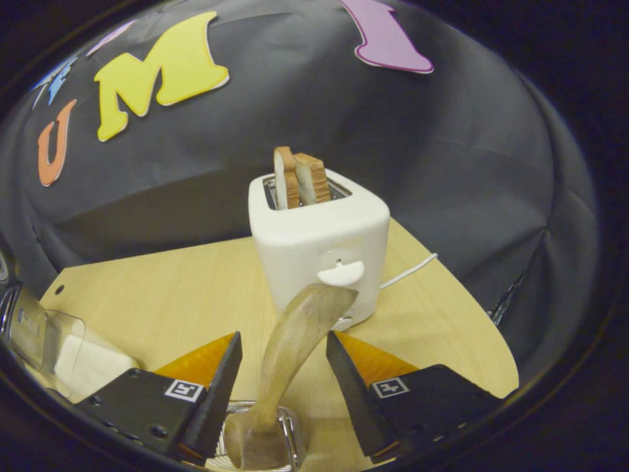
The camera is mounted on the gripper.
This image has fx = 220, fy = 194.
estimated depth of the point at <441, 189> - 0.392 m
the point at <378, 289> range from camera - 0.220 m
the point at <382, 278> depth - 0.314 m
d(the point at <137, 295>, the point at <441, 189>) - 0.665 m
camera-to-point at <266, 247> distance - 0.159 m
